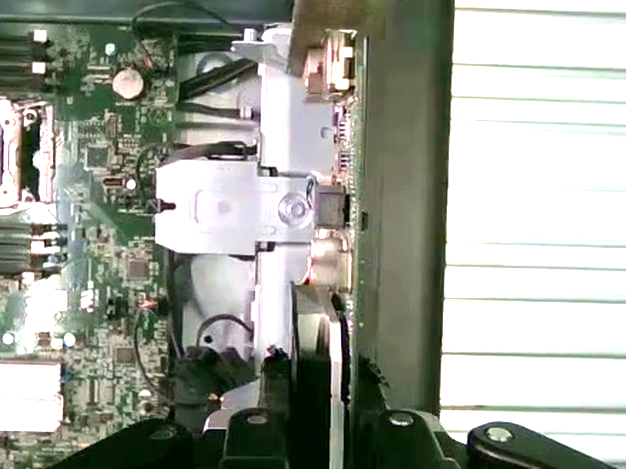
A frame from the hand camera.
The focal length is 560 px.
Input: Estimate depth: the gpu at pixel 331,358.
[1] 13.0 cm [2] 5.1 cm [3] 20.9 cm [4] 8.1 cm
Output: [1]
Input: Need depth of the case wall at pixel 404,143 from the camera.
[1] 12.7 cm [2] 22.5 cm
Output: [2]
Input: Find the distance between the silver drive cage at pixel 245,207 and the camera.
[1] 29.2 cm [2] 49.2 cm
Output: [1]
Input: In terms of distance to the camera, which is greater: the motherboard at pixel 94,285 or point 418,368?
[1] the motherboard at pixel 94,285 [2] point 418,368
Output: [1]
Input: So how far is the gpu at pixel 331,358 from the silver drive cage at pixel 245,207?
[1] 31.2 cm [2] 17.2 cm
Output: [2]
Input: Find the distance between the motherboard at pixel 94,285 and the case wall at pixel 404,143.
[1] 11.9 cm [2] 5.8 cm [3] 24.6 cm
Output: [3]
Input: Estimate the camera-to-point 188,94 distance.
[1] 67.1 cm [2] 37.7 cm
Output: [2]
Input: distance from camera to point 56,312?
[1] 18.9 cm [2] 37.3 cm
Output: [2]
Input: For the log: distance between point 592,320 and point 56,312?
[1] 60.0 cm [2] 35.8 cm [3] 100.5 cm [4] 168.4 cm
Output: [2]
